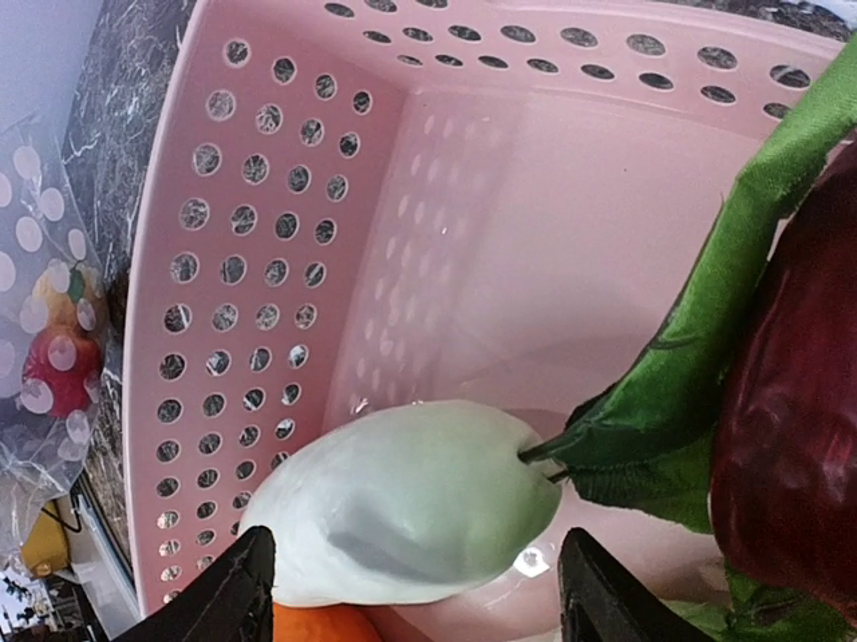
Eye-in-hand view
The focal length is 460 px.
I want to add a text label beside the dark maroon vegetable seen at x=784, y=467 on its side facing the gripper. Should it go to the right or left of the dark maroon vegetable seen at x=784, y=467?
left
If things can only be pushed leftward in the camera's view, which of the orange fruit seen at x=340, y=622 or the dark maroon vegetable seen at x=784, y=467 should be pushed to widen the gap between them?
the orange fruit
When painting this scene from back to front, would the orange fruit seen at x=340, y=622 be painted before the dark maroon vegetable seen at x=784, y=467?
yes
